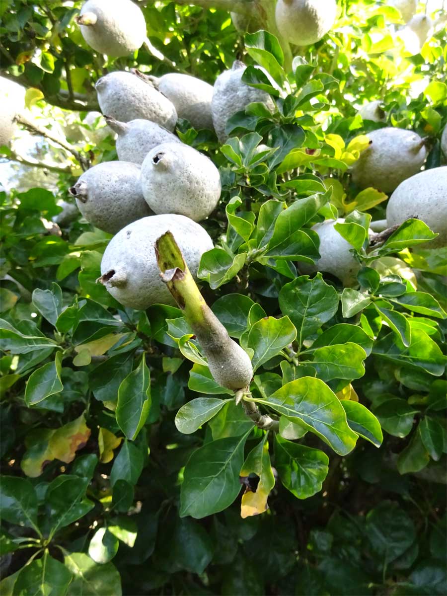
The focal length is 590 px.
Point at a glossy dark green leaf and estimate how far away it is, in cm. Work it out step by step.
Position in the image: (212, 477)
Endpoints: (184, 516), (248, 431)
Apparent size = sqrt((248 - 184)^2 + (516 - 431)^2) = 106 px
True size ≈ 7.5 cm
Depth = focal length * true size / apparent size = 590 * 7.5 / 106 = 41.7 cm
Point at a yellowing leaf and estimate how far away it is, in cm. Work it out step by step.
Position in the image: (69, 439)
Endpoints: (54, 457), (84, 415)
Apparent size = sqrt((84 - 54)^2 + (457 - 415)^2) = 52 px
True size ≈ 4.6 cm
Depth = focal length * true size / apparent size = 590 * 4.6 / 52 = 52.2 cm
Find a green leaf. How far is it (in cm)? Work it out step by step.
Position in the image: (314, 411)
Endpoints: (282, 387), (354, 442)
Apparent size = sqrt((354 - 282)^2 + (442 - 387)^2) = 91 px
True size ≈ 5.3 cm
Depth = focal length * true size / apparent size = 590 * 5.3 / 91 = 34.4 cm
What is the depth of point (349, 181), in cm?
60.4
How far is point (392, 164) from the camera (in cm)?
55.3
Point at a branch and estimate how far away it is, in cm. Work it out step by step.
Position in the image: (54, 140)
Endpoints: (18, 115), (89, 164)
Apparent size = sqrt((89 - 18)^2 + (164 - 115)^2) = 86 px
True size ≈ 8.2 cm
Depth = focal length * true size / apparent size = 590 * 8.2 / 86 = 56.3 cm
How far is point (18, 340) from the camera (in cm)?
44.9
